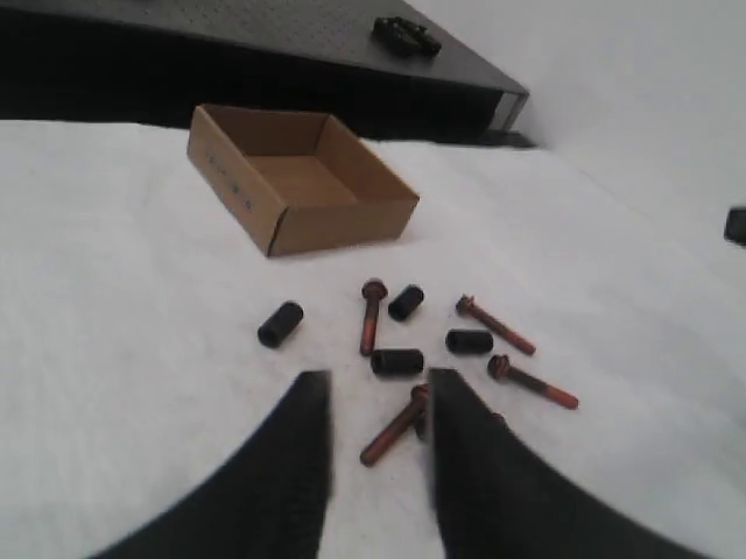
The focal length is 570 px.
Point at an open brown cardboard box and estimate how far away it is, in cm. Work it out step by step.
Pixel: (339, 227)
Endpoints: (202, 177), (417, 194)
Size in pixels = √((417 - 202)² + (194 - 177)²) = 216 px
Physical size ≈ 18.8 cm
Depth = focal length · physical size / size in pixels = 570 · 18.8 / 216 = 49.6 cm
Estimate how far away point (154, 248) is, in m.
0.40
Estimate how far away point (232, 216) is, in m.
0.47
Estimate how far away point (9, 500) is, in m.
0.24
